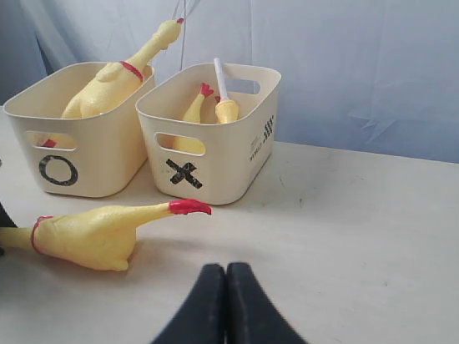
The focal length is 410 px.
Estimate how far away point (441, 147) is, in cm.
83.2
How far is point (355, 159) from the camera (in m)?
0.736
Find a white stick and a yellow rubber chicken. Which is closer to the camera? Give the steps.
White stick: at (220, 77), depth ≈ 73.9 cm
Yellow rubber chicken: at (96, 238), depth ≈ 48.8 cm
Comparison: 48.8 < 73.9
Closer: yellow rubber chicken
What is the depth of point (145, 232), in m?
0.590
